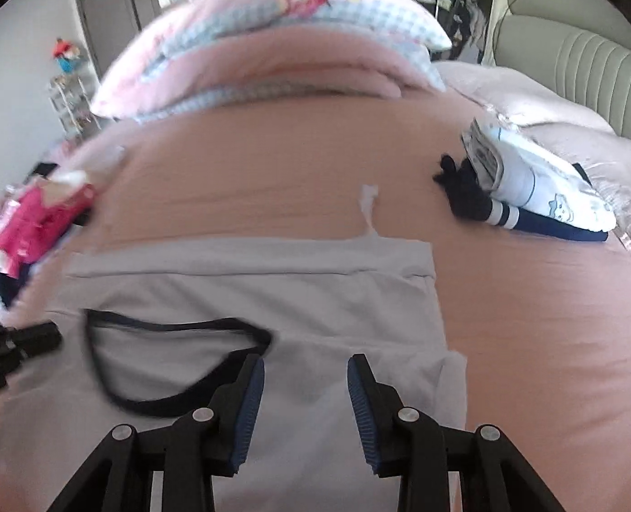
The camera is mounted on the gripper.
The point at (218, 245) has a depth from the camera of 224 millimeters.
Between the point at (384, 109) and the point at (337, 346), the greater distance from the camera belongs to the point at (384, 109).
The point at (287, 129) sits 396 millimeters from the camera.
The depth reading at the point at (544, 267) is 180 millimeters.
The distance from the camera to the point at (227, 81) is 571 millimeters.
